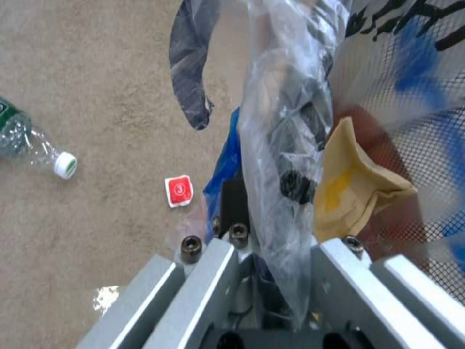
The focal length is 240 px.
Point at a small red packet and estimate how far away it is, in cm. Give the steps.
Position in the image: (178, 187)
Opposite edges: (166, 193), (193, 188)
Span in the image = sqrt((193 - 166)^2 + (193 - 188)^2) = 27 px
True span: about 4.9 cm
Distance from the camera = focal length * true span / span in the image = 240 * 4.9 / 27 = 43.6 cm
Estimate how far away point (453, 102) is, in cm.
16.1
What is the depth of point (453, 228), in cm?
17.4
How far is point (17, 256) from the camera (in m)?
0.352
